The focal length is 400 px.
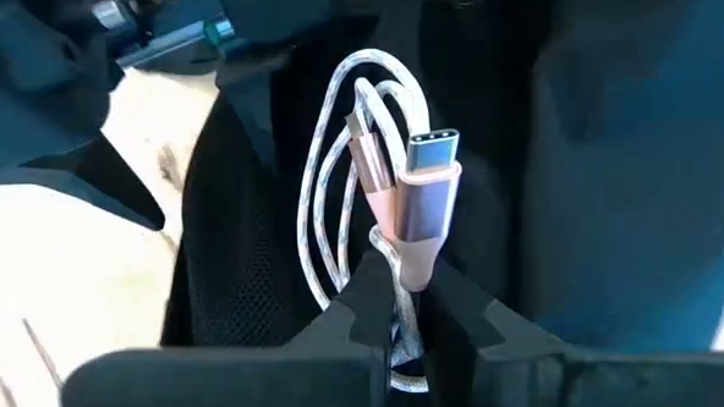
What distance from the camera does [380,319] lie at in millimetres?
67

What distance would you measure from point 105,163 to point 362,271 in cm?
16.0

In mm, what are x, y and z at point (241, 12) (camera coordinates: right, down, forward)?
(-41, -65, 135)

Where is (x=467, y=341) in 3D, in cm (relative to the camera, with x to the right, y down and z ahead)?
(1.6, 2.1, 6.1)

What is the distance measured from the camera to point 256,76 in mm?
157

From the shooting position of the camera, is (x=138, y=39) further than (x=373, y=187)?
Yes

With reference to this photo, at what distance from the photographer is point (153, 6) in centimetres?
13.7

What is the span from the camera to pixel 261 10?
0.444 feet

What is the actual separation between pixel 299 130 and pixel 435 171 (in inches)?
5.20

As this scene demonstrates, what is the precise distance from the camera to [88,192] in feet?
0.586

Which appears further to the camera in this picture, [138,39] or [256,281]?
[256,281]

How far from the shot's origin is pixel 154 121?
0.307 meters

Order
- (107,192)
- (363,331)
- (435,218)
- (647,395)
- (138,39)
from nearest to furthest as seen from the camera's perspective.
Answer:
1. (647,395)
2. (363,331)
3. (435,218)
4. (138,39)
5. (107,192)

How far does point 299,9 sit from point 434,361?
0.120 meters

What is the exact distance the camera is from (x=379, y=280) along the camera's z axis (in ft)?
0.273

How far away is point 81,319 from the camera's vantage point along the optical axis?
28.6cm

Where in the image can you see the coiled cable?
[376, 194]

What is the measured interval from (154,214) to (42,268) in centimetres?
15.8
